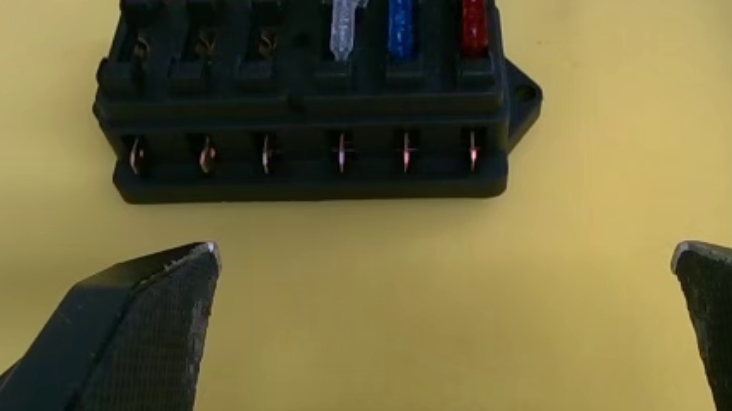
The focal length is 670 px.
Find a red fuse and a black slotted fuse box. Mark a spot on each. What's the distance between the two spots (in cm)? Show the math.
Red fuse: pixel (475, 0), depth ≈ 14.7 cm
Black slotted fuse box: pixel (227, 103), depth ≈ 14.3 cm
Offset in the image plane ≈ 5.8 cm
Depth offset = 14.7 - 14.3 = 0.4 cm
Total distance = sqrt(offset in the image plane^2 + depth offset^2) = sqrt(5.8^2 + 0.4^2) = 5.8 cm
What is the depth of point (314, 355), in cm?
14.0
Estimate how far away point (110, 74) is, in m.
0.144
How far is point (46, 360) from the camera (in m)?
0.064
